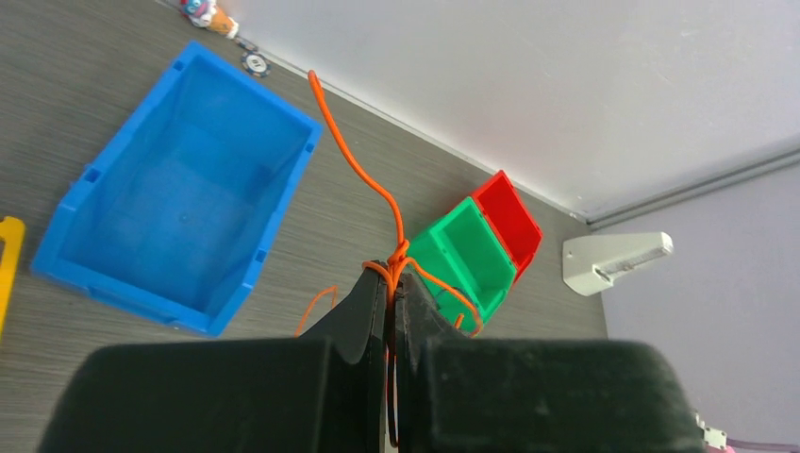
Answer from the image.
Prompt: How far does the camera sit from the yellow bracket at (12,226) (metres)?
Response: 0.342 metres

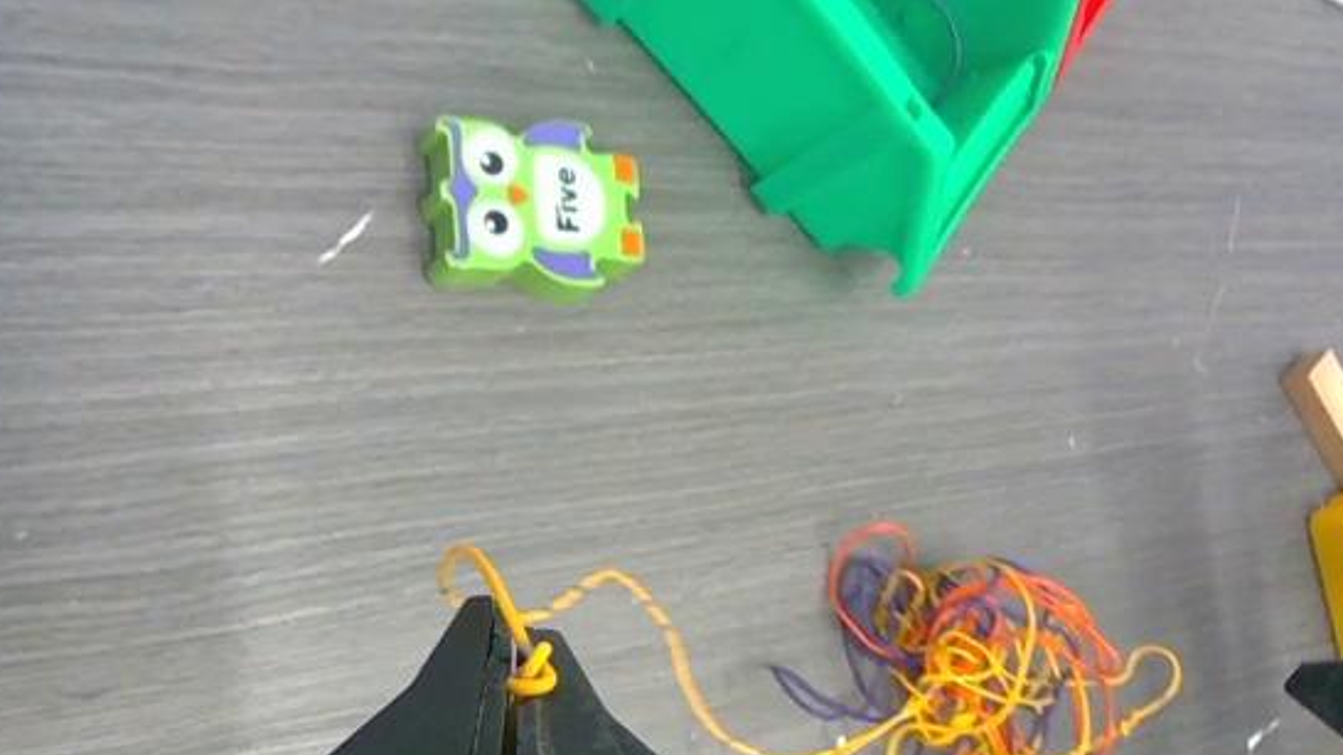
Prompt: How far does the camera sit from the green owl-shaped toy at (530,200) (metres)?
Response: 0.331 metres

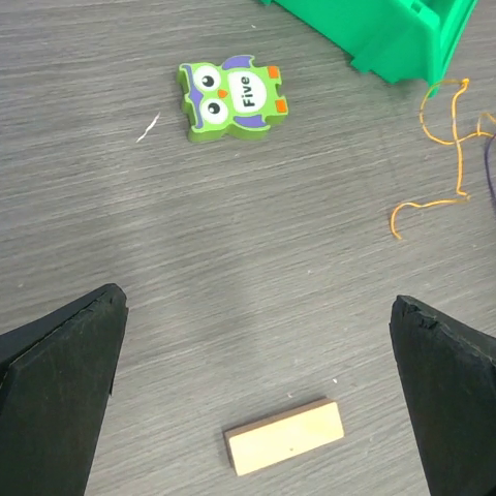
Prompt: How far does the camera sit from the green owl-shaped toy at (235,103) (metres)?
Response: 0.298 metres

